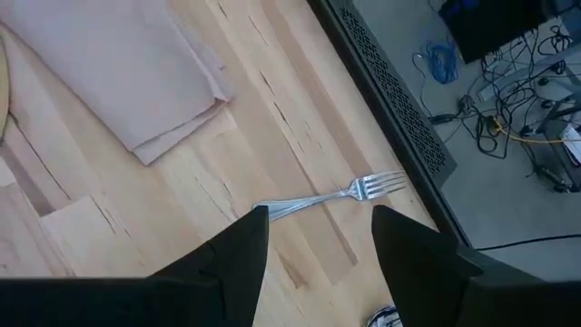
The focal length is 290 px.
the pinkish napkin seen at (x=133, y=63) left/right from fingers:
left 157 mm
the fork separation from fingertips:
268 mm
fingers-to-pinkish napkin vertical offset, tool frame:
up 49 mm
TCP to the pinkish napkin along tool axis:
189 mm
